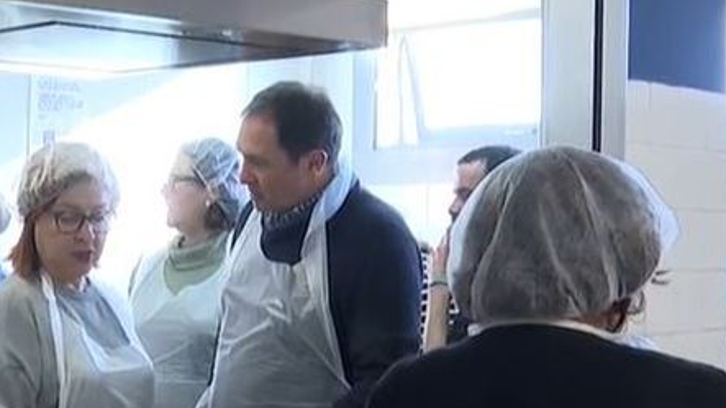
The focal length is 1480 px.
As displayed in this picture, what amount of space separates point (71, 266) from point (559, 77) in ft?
3.19

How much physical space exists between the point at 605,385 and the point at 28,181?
4.84ft

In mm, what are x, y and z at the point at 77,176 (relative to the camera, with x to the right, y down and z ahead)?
(-515, -52, 2647)

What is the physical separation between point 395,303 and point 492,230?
96 cm

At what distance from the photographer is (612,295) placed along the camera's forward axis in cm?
165

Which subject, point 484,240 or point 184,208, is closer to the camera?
point 484,240

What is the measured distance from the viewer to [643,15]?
113 inches

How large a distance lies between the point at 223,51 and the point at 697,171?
1.12m

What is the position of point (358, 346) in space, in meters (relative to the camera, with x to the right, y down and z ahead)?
(-0.01, 0.25, 2.60)

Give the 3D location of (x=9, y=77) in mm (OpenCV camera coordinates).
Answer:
(-1230, -443, 5078)

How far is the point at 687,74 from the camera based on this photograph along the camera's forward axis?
9.88ft

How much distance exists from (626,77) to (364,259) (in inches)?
24.1

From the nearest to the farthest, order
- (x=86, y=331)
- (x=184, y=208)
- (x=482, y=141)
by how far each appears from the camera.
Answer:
(x=86, y=331) → (x=184, y=208) → (x=482, y=141)

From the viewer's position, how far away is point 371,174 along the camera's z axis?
226 inches

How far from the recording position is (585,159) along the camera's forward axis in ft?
5.54

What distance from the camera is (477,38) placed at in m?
5.40

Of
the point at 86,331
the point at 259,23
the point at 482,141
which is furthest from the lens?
the point at 482,141

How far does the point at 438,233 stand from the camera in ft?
18.1

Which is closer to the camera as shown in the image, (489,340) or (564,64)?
(489,340)

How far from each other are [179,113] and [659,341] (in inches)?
120

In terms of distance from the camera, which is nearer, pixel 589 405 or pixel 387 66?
pixel 589 405

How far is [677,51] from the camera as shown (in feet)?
9.79

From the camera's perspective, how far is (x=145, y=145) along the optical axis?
18.1ft
